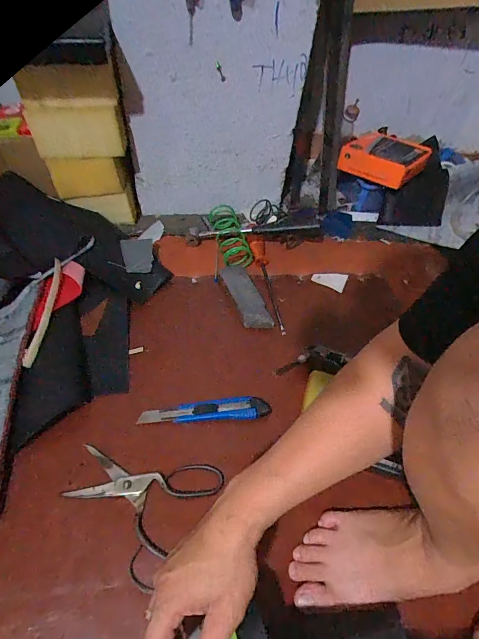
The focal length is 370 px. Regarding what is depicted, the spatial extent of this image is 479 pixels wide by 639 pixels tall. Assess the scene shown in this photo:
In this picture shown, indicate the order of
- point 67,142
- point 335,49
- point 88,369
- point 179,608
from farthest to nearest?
point 335,49
point 67,142
point 88,369
point 179,608

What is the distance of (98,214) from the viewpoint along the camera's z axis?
0.734 meters

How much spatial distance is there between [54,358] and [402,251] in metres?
0.698

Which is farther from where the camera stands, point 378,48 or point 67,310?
point 378,48

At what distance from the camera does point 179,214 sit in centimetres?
81.3

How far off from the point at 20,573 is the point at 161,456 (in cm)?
18.8

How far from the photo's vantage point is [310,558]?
42.4 centimetres

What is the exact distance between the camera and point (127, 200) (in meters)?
0.733

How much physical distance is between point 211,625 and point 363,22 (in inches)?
37.31

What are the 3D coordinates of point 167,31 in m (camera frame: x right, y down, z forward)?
(-0.111, -0.440, 0.567)

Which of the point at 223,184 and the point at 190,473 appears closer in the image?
the point at 190,473

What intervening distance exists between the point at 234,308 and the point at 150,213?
1.054 ft

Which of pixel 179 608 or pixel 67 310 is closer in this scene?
pixel 179 608

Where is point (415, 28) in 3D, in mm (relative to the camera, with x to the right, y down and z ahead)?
(358, -593, 755)

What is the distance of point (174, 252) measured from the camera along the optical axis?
0.751 m

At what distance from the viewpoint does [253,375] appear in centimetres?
57.4

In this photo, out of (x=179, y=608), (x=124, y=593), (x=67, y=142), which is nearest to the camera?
(x=179, y=608)

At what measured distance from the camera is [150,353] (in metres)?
0.591

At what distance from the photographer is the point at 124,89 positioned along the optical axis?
0.616 meters

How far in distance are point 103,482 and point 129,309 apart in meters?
0.274

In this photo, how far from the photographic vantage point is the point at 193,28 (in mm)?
583

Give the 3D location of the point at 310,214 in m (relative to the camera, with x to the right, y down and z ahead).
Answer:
(0.159, -0.236, 0.830)

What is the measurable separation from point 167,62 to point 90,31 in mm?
137
